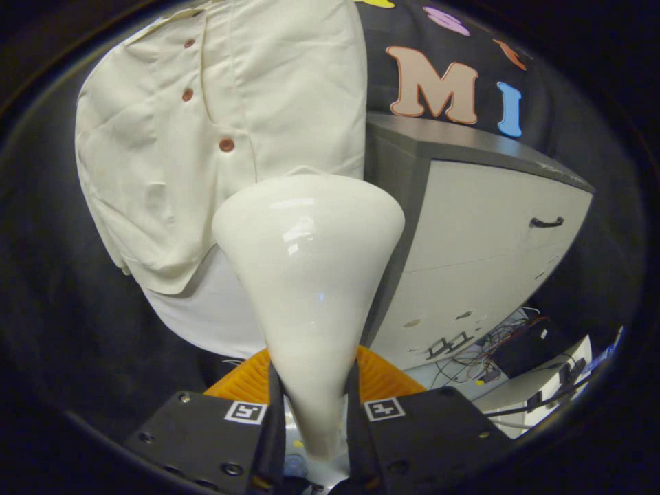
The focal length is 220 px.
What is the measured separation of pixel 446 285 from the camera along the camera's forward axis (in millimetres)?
272

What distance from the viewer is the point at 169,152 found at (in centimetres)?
15.4

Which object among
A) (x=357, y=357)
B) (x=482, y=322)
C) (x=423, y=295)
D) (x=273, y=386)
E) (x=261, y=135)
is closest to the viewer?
(x=273, y=386)

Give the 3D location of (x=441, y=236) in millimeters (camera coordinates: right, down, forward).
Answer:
(112, -13, 203)

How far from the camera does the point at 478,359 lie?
795 mm

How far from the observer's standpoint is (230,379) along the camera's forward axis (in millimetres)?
82

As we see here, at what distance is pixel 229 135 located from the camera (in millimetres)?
163

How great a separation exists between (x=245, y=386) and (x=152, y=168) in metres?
0.23

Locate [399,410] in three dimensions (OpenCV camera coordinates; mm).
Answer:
(26, 66, 54)

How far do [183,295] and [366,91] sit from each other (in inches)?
14.43

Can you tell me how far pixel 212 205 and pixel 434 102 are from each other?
0.67 m

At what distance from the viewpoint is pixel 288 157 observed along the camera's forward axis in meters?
0.19

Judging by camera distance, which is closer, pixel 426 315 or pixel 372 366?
pixel 372 366

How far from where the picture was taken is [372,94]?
1.504ft

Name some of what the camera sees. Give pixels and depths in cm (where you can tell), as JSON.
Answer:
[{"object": "white cabinet", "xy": [491, 254], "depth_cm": 24.2}, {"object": "glossy white garment steamer", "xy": [309, 275], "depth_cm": 9.7}, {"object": "cream button-up shirt", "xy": [216, 124], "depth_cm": 15.3}, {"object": "black box", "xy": [519, 347]}]

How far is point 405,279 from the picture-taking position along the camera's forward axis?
24.6 centimetres

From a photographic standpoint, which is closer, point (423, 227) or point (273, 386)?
point (273, 386)
